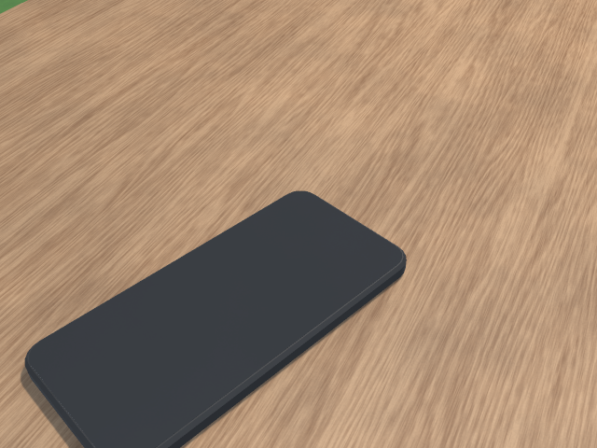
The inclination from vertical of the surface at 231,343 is 90°.
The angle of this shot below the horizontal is 41°.
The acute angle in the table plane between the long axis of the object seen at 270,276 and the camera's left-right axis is 44°.
